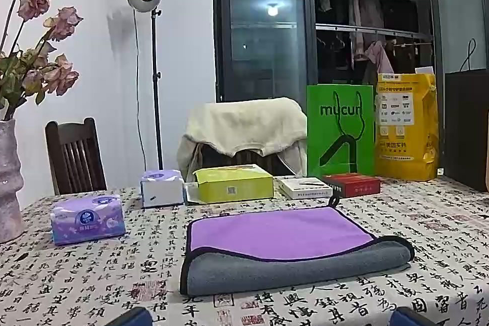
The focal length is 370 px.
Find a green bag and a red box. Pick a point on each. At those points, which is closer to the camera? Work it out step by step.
Green bag: at (339, 109), depth ≈ 94.9 cm
Red box: at (347, 186), depth ≈ 83.4 cm
Comparison: 83.4 < 94.9
Answer: red box
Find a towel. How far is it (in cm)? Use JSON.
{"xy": [267, 127], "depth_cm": 176.7}
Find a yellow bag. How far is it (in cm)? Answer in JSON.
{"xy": [405, 152], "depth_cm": 99.1}
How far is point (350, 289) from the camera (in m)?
0.42
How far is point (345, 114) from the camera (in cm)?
95.4
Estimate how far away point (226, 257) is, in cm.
44.7
